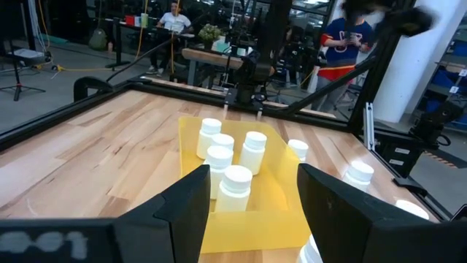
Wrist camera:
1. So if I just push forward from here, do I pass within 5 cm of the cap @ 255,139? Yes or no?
no
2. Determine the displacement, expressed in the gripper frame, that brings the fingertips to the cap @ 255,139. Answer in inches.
0.9 in right, then 3.5 in down, then 10.8 in forward
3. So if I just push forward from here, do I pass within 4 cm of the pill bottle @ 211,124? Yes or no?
no
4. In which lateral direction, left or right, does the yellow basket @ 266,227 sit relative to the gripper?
right
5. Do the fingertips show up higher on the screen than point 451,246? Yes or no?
yes
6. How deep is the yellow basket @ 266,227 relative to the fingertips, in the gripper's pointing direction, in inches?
4.4 in
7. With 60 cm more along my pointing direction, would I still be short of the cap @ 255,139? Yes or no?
no
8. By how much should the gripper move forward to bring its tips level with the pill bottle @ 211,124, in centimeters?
30.6 cm
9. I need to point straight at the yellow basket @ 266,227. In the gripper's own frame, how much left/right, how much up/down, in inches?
0.9 in right, then 5.1 in down
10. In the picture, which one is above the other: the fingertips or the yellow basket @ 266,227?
the fingertips
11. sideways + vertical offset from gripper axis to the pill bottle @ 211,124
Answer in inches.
2.1 in left, then 2.9 in down
